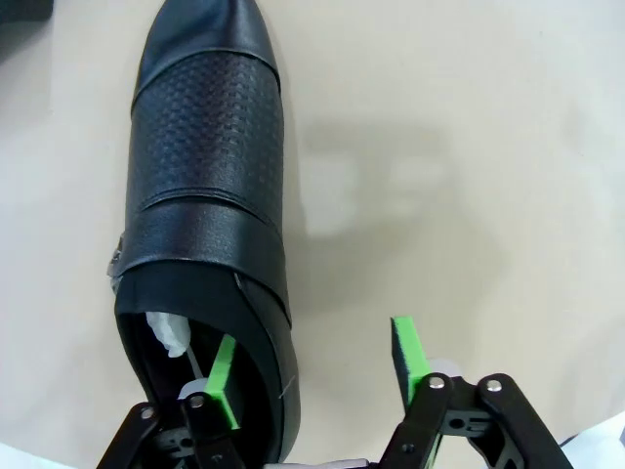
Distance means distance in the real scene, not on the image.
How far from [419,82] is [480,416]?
0.174 m

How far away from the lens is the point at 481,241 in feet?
0.667

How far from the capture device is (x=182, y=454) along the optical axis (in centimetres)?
9.3

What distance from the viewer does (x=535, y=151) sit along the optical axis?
0.627 feet

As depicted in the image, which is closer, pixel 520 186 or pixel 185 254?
pixel 185 254

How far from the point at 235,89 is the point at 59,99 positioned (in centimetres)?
15.5

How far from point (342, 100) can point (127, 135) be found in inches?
5.27

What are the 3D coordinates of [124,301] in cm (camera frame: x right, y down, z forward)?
(-6.9, 2.2, 11.6)

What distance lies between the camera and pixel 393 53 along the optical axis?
0.183 meters

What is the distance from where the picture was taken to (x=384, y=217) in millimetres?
202

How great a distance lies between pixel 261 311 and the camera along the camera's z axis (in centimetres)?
12.0

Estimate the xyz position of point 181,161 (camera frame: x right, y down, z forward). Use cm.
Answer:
(-5.3, -3.2, 13.4)

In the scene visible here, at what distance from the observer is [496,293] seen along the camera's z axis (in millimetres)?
210

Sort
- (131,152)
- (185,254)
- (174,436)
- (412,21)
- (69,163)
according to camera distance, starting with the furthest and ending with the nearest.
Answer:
(69,163)
(412,21)
(131,152)
(185,254)
(174,436)

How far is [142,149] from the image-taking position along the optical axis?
145 millimetres

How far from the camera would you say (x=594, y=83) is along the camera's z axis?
17.8 cm

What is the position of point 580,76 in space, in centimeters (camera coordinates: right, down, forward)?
(18.7, -11.5, 17.8)

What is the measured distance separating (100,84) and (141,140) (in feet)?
0.298

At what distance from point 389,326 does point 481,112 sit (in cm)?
14.4

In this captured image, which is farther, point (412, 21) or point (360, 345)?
point (360, 345)

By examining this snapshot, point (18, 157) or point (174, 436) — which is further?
point (18, 157)

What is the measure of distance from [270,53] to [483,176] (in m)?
0.141

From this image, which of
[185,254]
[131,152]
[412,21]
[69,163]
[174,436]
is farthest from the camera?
[69,163]
